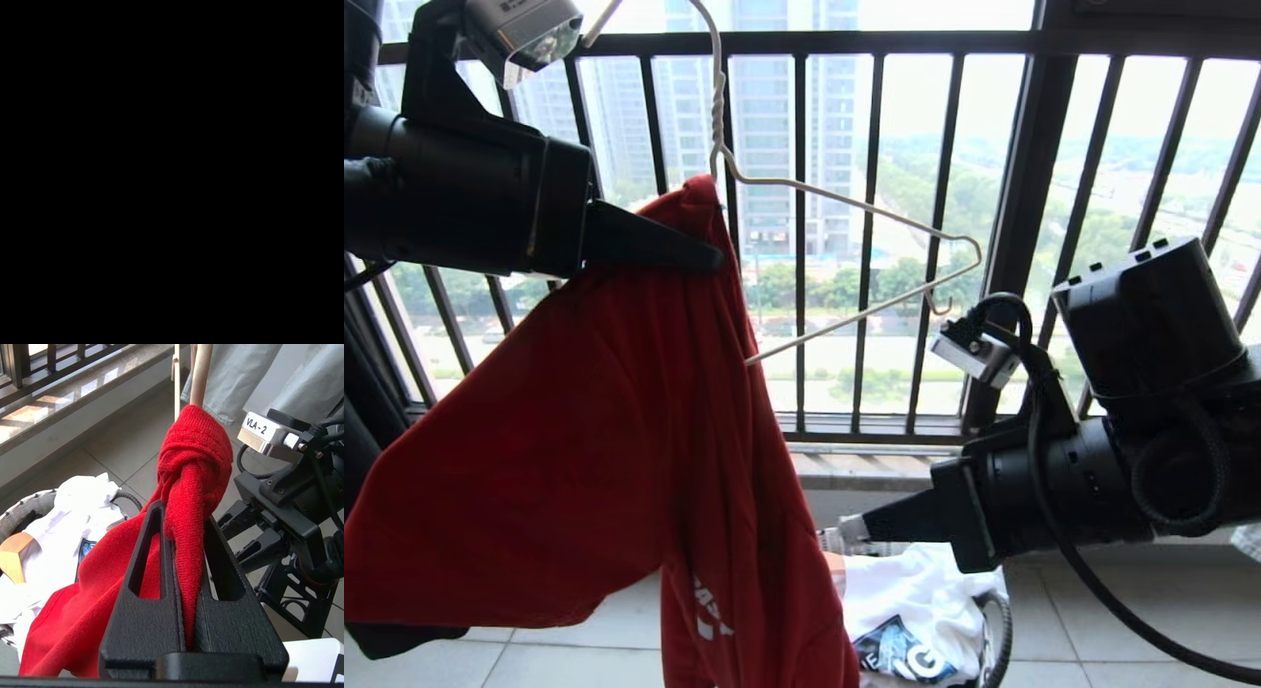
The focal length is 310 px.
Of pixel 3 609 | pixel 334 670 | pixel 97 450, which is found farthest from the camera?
pixel 97 450

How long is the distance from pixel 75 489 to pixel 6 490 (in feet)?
1.404

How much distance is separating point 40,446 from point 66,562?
1.732 feet

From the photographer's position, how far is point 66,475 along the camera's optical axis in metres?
1.167

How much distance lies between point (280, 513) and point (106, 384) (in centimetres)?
100.1

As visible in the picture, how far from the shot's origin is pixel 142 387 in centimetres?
137.3

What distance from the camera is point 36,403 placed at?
94.0cm

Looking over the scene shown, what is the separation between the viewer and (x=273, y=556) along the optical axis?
0.313 meters

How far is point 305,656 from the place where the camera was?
15.78 inches

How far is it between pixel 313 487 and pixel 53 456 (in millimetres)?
1049

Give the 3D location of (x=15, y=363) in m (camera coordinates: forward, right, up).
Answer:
(0.808, -0.420, 0.410)

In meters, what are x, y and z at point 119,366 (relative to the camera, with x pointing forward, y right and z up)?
(1.165, -0.199, 0.568)

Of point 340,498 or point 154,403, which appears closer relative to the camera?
point 340,498

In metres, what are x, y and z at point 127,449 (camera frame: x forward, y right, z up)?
(1.330, -0.192, 0.285)

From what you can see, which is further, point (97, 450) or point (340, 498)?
point (97, 450)

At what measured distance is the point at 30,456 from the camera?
1004mm

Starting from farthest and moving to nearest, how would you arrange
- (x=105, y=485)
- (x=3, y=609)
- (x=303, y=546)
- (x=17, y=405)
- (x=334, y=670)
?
(x=17, y=405), (x=105, y=485), (x=3, y=609), (x=334, y=670), (x=303, y=546)

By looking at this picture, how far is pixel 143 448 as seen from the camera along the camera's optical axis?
1.364 metres

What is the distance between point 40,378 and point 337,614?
1405mm

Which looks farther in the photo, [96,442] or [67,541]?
[96,442]

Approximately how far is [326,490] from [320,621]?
49.3cm

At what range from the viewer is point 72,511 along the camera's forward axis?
0.722 metres

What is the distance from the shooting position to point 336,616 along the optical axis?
4.249ft
